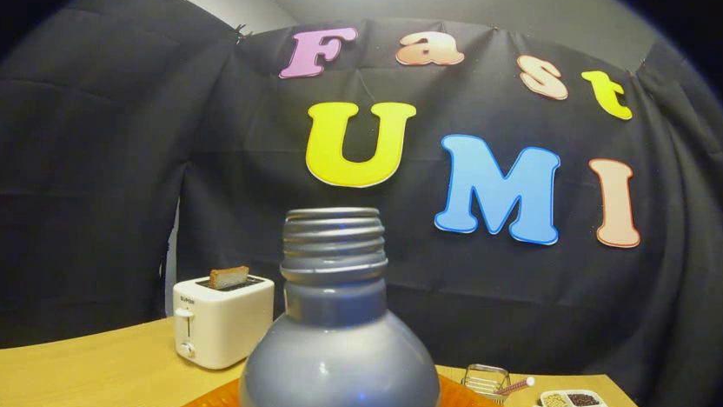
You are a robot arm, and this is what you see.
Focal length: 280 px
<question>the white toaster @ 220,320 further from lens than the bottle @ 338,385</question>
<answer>Yes</answer>
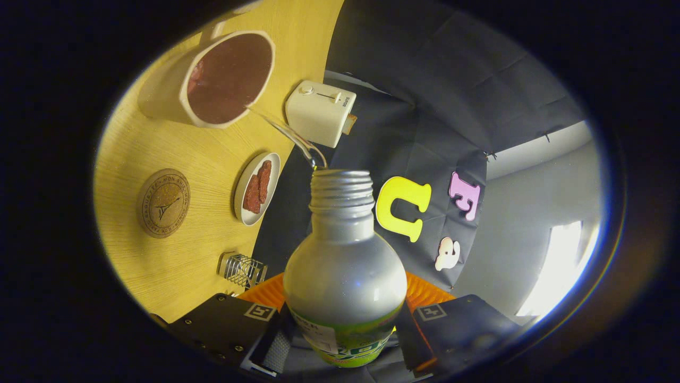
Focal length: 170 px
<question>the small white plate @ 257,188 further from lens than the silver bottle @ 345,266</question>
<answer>Yes</answer>
